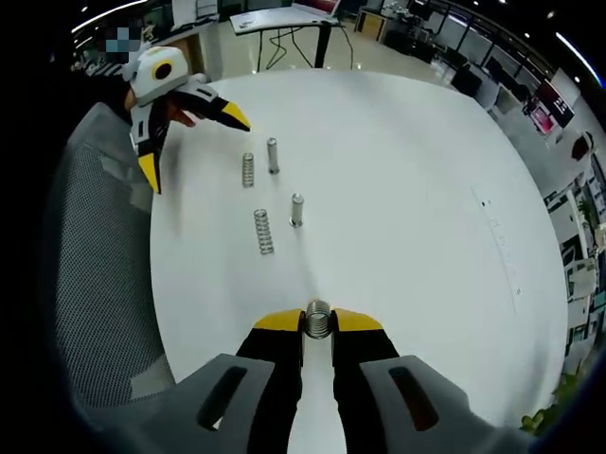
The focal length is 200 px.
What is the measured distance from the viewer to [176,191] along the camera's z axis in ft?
0.816

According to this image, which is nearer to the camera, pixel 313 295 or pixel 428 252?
pixel 313 295

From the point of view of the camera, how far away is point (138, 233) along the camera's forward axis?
0.717ft

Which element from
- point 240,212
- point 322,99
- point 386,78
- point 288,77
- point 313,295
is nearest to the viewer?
point 313,295

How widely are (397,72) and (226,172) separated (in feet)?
10.674

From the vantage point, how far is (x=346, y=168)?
0.289 m

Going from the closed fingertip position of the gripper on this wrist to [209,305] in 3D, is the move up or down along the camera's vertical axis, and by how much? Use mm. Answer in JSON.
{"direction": "down", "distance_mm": 31}

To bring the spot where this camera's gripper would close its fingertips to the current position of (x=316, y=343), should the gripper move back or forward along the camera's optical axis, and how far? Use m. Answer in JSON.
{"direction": "forward", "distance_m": 0.066}

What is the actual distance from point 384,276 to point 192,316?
23.6 centimetres

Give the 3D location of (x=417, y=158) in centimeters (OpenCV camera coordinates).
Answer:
(19.7, -12.1, 32.0)

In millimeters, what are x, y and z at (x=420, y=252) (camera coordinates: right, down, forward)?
(153, 39, 246)

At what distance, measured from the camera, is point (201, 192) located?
0.825 ft

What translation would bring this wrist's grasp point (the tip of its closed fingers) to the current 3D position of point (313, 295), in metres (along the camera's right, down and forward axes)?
(0.000, 0.018, 0.088)

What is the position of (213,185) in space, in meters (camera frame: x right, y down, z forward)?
(-0.136, -0.053, 0.257)

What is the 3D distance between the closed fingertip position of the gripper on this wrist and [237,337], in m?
0.121

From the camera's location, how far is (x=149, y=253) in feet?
0.750

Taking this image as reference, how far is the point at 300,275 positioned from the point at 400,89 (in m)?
0.566

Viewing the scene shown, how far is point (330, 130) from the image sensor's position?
0.322 meters

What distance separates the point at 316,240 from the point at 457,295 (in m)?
0.227

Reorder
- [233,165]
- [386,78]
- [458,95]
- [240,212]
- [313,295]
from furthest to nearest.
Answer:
[458,95]
[386,78]
[233,165]
[240,212]
[313,295]

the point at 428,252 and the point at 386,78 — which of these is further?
the point at 386,78

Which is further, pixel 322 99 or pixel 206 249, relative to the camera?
pixel 322 99

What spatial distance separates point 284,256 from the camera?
22.8 centimetres

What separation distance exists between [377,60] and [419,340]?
361.9 cm

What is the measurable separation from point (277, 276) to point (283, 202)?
9.4cm

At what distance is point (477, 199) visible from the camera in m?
0.306

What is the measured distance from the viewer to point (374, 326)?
84mm
